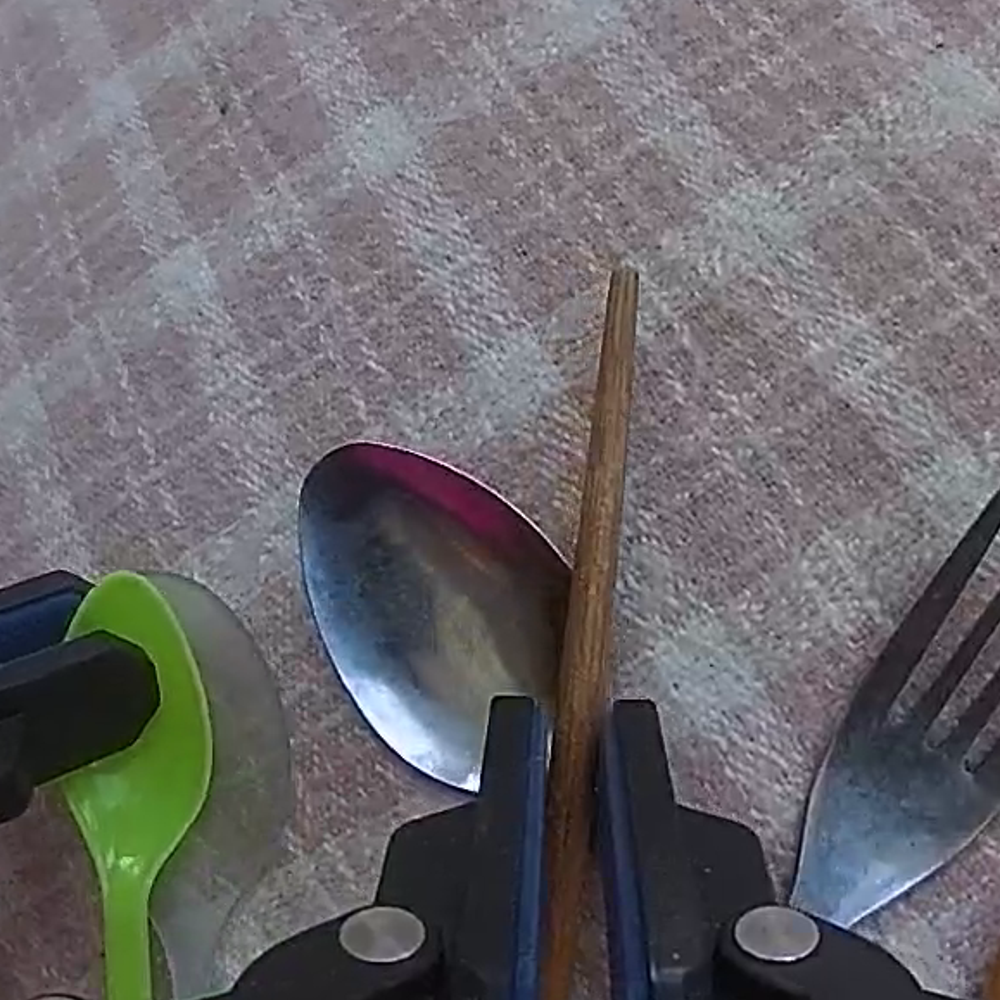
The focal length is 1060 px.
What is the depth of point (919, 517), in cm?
13.0
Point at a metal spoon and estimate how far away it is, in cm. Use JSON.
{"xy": [434, 591], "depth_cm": 13.2}
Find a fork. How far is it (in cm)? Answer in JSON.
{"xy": [912, 778], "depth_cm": 12.1}
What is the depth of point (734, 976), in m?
0.075
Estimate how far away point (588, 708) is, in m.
0.127
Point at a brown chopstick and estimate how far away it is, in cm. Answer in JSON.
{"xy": [596, 537], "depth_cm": 13.6}
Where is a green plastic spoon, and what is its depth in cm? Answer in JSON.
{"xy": [135, 802], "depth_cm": 13.3}
